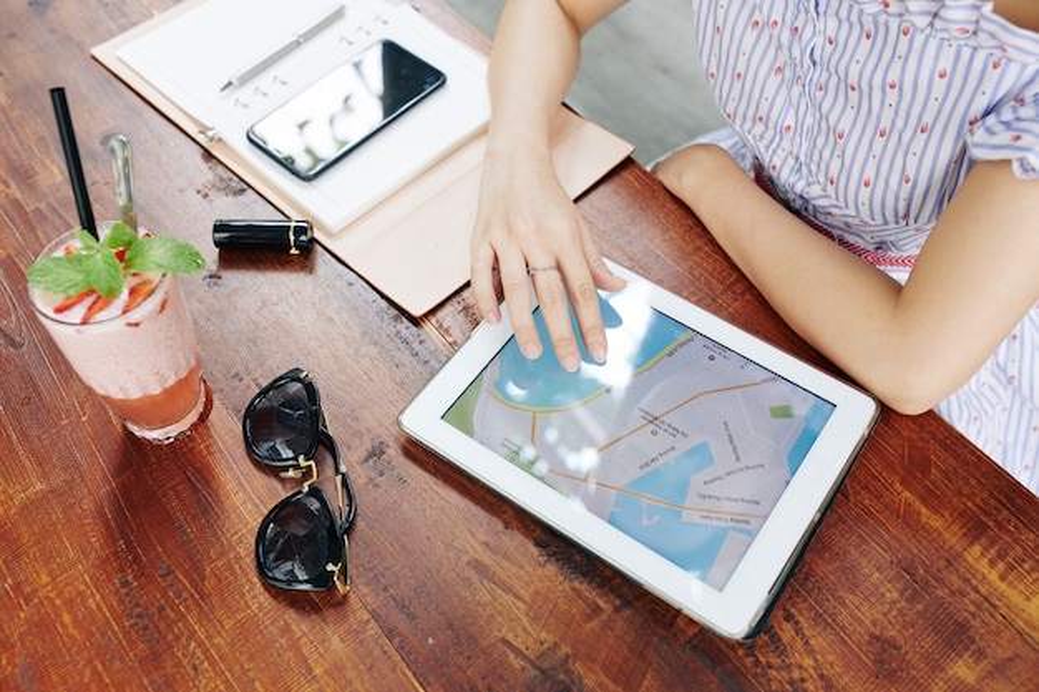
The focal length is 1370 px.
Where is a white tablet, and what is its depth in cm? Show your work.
Location: (656, 447)
Edges: (427, 387), (832, 497)
Apparent size = sqrt((832 - 427)**2 + (497 - 387)**2) = 420 px
True size ~ 25.4 cm
Distance = focal length * true size / apparent size = 1370 * 25.4 / 420 = 82.9 cm
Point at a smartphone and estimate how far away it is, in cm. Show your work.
Location: (344, 108)
Edges: (268, 155), (425, 62)
Apparent size = sqrt((425 - 268)**2 + (155 - 62)**2) = 182 px
True size ~ 13.2 cm
Distance = focal length * true size / apparent size = 1370 * 13.2 / 182 = 99.4 cm
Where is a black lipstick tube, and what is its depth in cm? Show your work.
Location: (263, 234)
Edges: (213, 233), (312, 236)
Apparent size = sqrt((312 - 213)**2 + (236 - 233)**2) = 99 px
True size ~ 6.7 cm
Distance = focal length * true size / apparent size = 1370 * 6.7 / 99 = 92.7 cm
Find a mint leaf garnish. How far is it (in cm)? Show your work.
Location: (112, 263)
Edges: (29, 276), (198, 251)
Apparent size = sqrt((198 - 29)**2 + (276 - 251)**2) = 171 px
True size ~ 9.4 cm
Distance = focal length * true size / apparent size = 1370 * 9.4 / 171 = 75.3 cm
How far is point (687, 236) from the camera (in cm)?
94.4
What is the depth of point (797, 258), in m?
0.914
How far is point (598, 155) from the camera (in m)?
0.987
